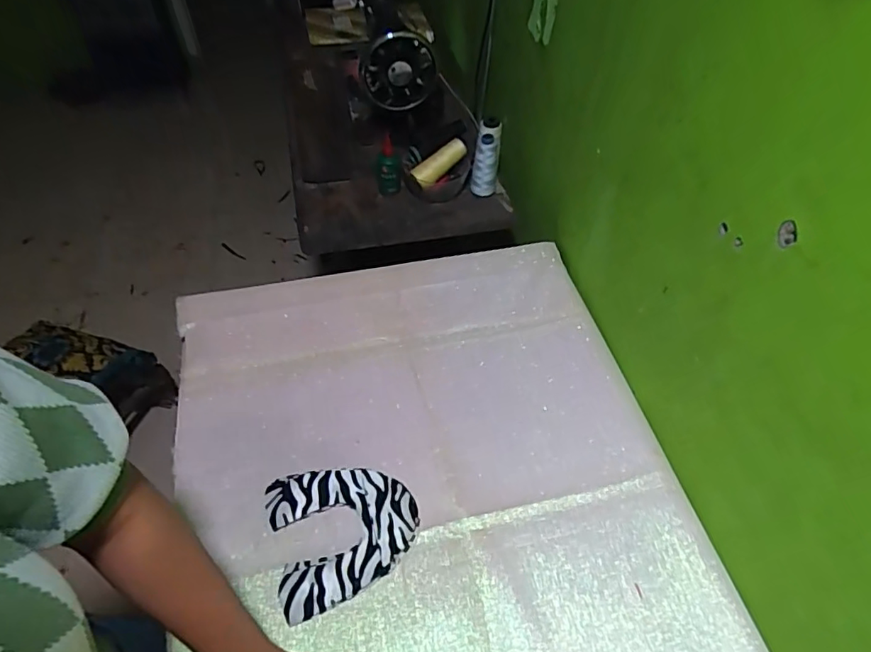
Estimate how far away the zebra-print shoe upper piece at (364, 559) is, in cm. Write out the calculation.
Edges: (309, 470), (309, 620)
Physical size ~ 17.2 cm
Size in the image = 620 - 470 = 150 px
Focal length ~ 540 px
Depth = focal length * physical size / size in the image = 540 * 17.2 / 150 = 61.9 cm
